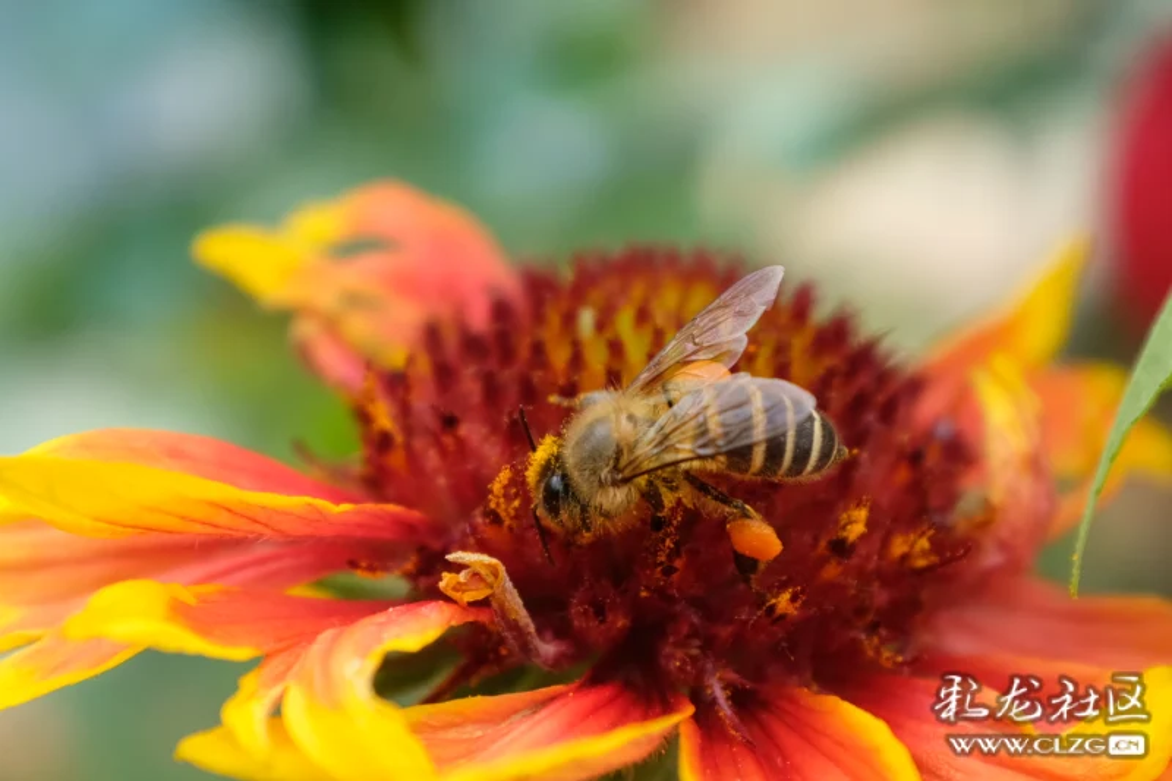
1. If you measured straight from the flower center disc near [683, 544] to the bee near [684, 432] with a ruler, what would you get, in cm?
0.5 centimeters
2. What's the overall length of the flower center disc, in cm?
2.5 centimeters
